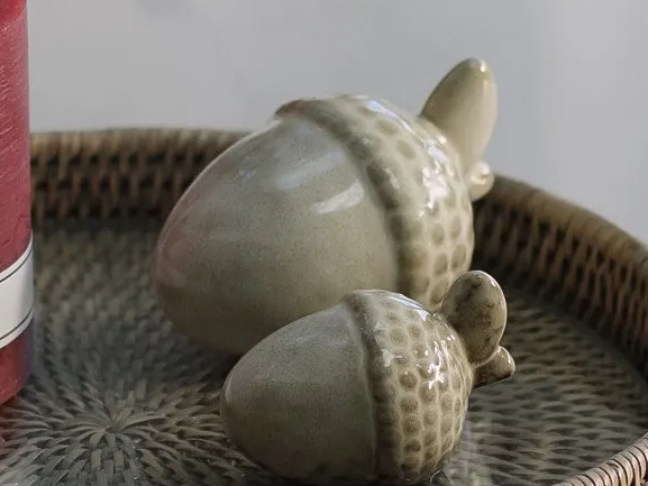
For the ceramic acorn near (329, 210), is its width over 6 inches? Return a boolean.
false
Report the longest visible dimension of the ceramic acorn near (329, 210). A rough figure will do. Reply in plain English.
In the real world, the longest dimension of the ceramic acorn near (329, 210) is about 4 inches.
